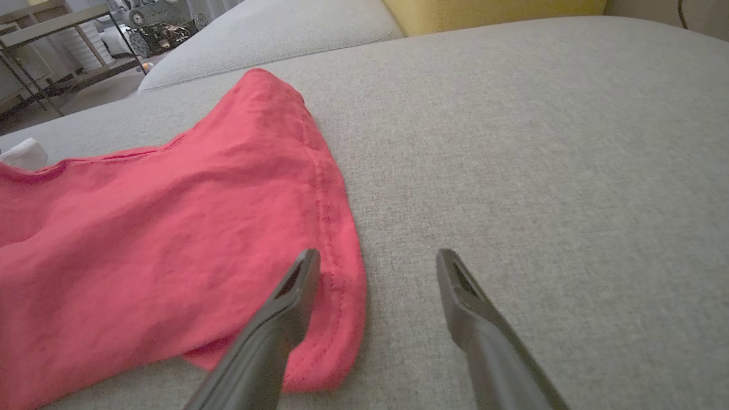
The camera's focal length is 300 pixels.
Question: Estimate how far the point at <141, 326> lies from the point at <262, 337> in the physical scene.
[a] 1 inch [b] 3 inches
Answer: [b]

Question: In this picture, how far from the camera is the point at <98, 370>?
[a] 4 inches [b] 9 inches [c] 6 inches
Answer: [a]

Question: Estimate the camera's range to the point at <262, 337>.
[a] 3 inches [b] 1 inch
Answer: [a]

Question: Depth reading at the point at <141, 326>?
[a] 2 inches [b] 4 inches
Answer: [b]

Question: what depth is the point at <384, 96> at
[a] 9 inches [b] 6 inches [c] 4 inches [d] 14 inches
Answer: [a]

Question: From the point at <648, 215>, how far is the point at <98, 370>?
[a] 20 inches [b] 9 inches [c] 43 inches [d] 4 inches
Answer: [b]

